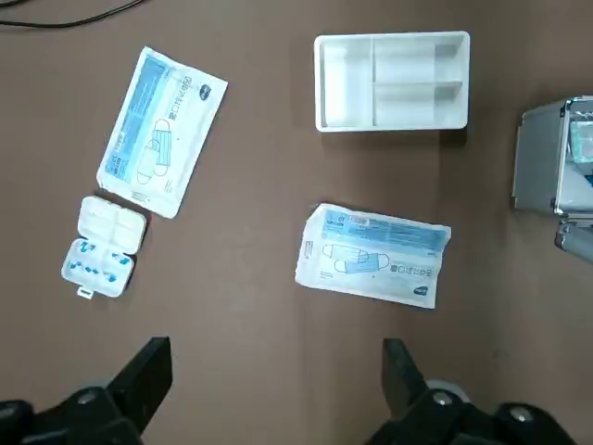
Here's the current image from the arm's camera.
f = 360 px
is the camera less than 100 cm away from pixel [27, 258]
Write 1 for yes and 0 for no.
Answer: 1
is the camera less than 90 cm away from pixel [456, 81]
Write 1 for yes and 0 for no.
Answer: 1
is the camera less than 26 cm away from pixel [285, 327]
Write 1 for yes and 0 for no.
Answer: 0
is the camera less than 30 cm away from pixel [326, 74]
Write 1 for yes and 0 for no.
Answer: 0
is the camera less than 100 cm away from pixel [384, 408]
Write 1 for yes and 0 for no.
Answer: 1
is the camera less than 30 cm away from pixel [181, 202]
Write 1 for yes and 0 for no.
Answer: 0
